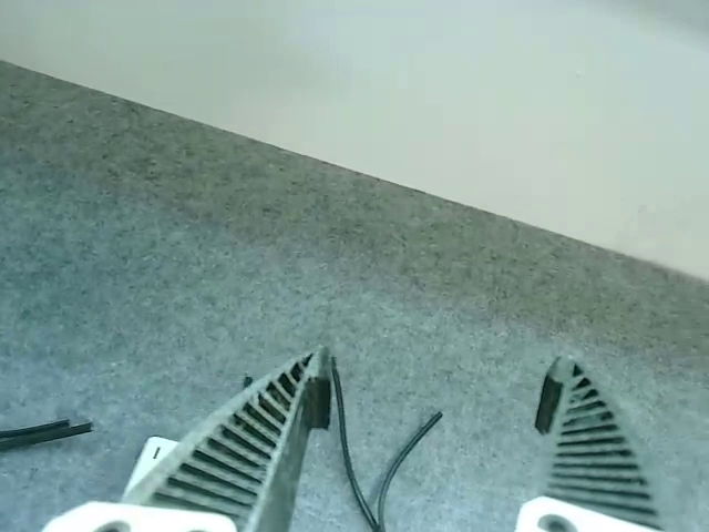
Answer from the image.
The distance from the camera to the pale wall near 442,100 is 36.0 cm.
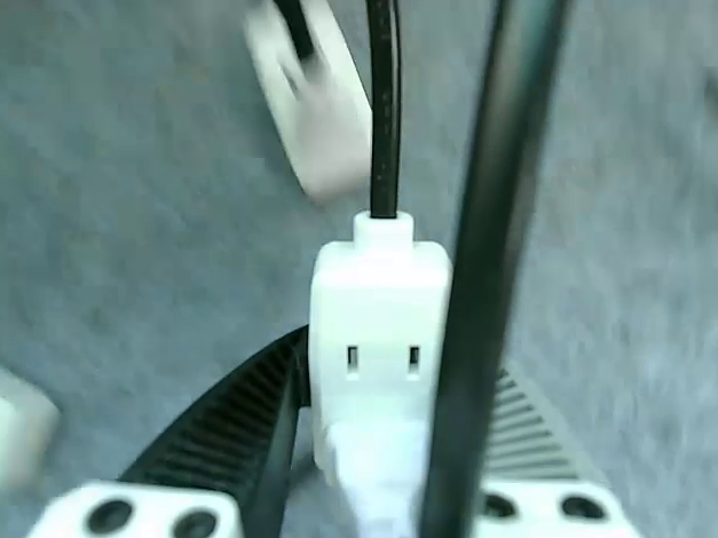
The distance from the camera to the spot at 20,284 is 17.9 cm.
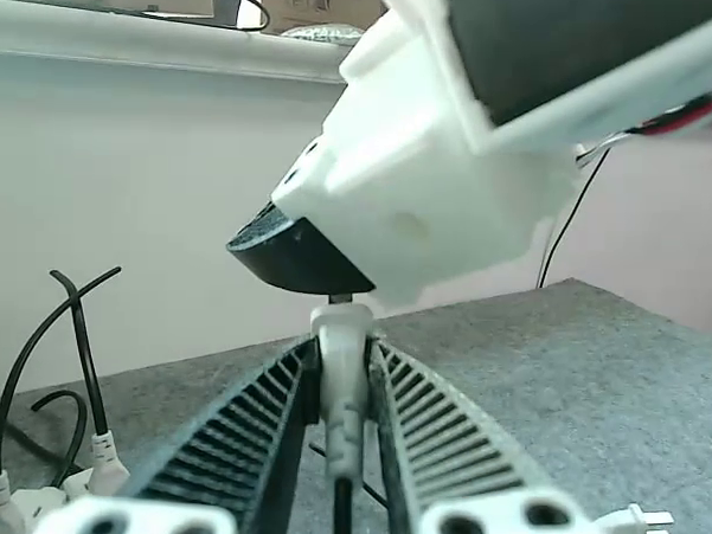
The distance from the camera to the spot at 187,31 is 38.7 cm.
